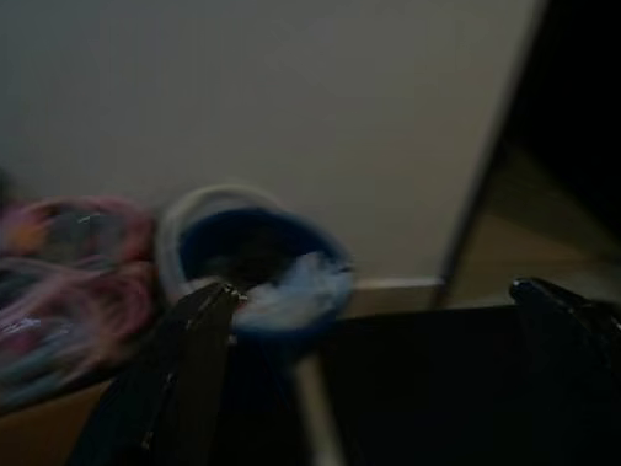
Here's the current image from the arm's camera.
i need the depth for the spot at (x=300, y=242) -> 88.5cm.
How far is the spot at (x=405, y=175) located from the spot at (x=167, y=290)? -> 47.0cm.
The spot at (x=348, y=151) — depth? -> 87.0cm.
